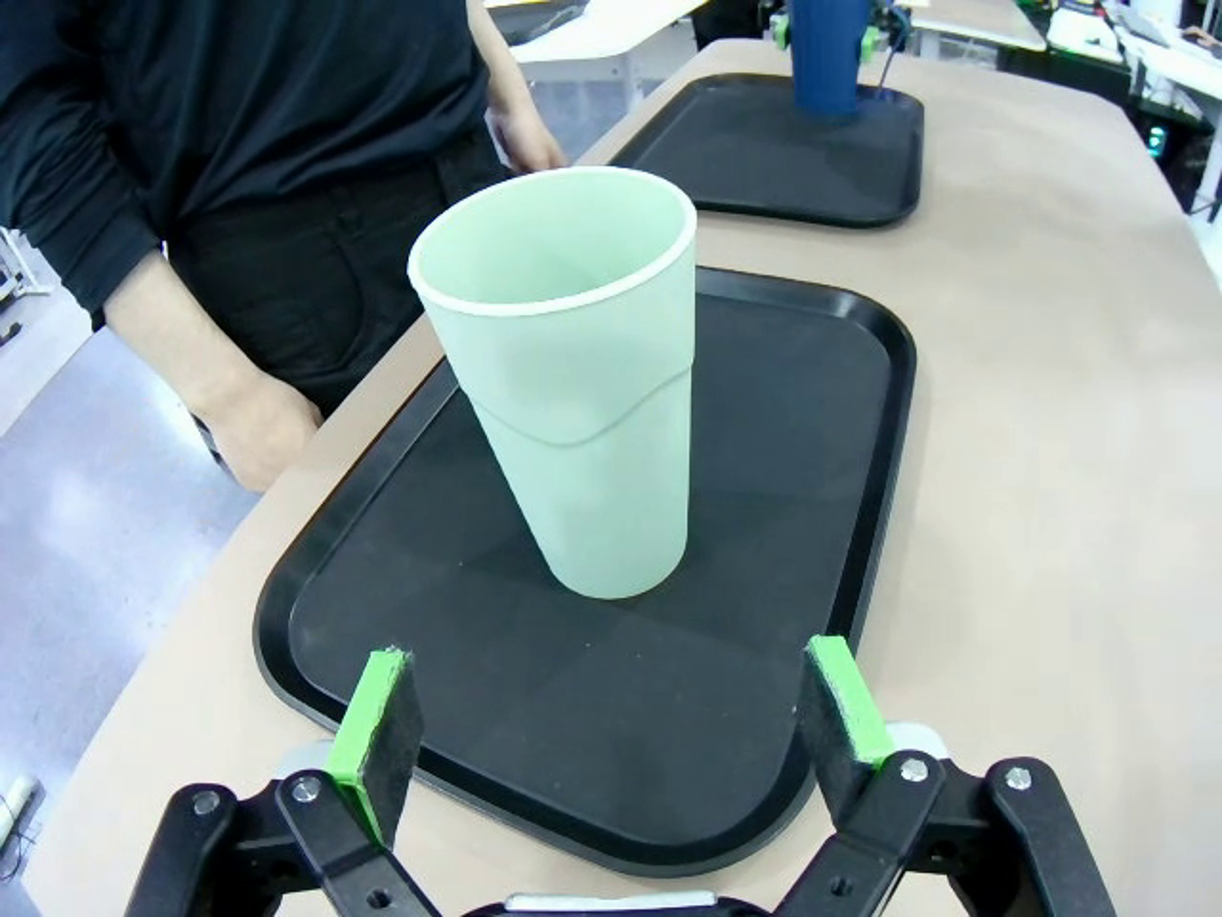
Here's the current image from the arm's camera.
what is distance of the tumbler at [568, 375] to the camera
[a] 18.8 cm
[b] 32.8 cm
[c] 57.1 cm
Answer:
[a] 18.8 cm
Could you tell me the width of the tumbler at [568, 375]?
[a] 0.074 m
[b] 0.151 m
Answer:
[a] 0.074 m
